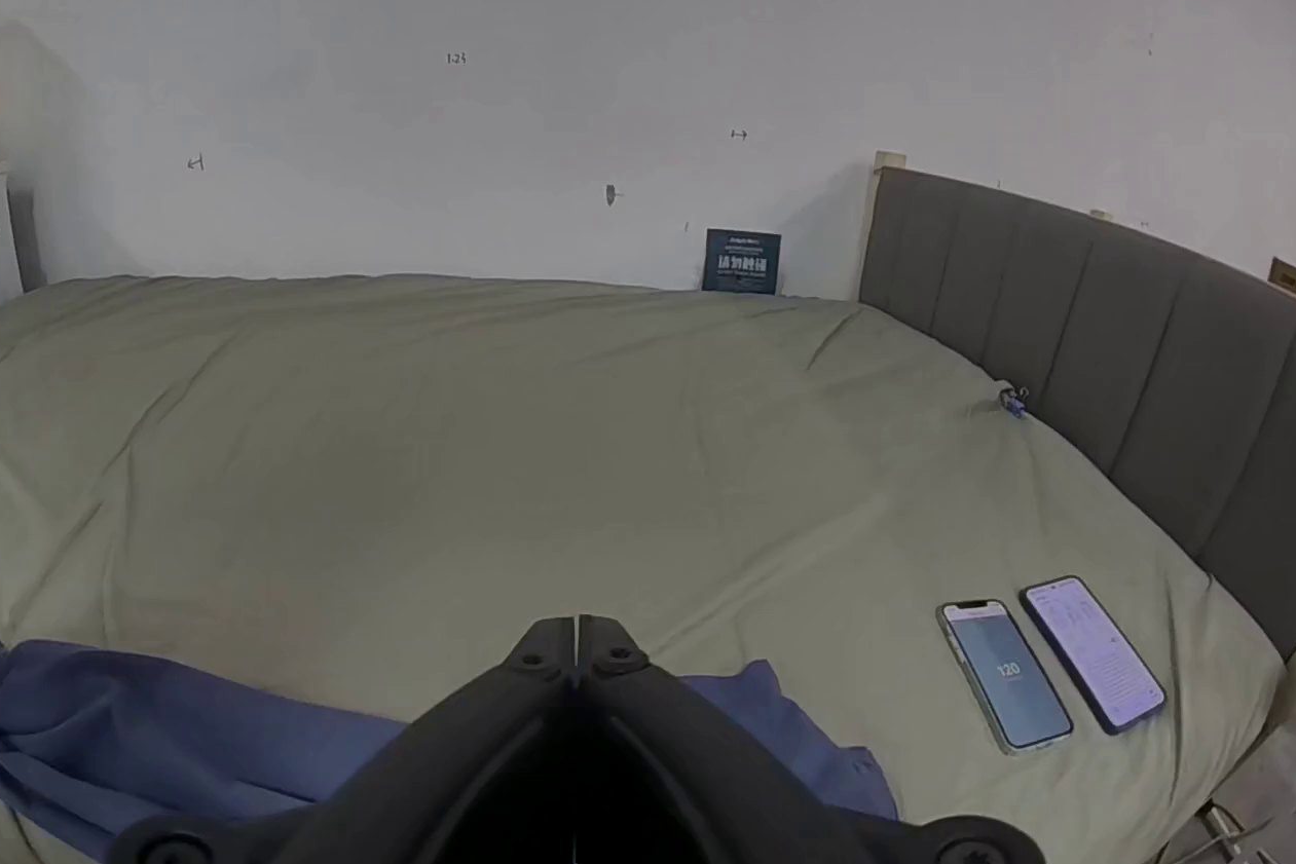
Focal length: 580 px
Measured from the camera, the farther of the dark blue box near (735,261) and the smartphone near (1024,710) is the dark blue box.
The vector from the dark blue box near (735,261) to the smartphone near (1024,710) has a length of 112.2 cm.
